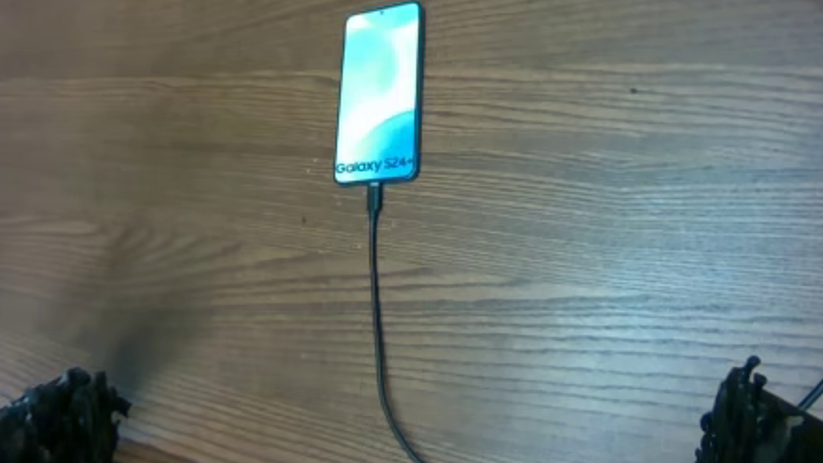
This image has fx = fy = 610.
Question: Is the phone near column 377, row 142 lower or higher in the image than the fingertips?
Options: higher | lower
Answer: higher

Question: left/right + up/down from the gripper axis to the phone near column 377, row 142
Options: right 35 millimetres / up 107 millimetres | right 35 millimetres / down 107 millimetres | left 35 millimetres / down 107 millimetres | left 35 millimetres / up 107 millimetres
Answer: left 35 millimetres / down 107 millimetres

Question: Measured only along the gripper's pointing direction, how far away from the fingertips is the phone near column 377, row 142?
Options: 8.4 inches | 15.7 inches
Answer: 15.7 inches

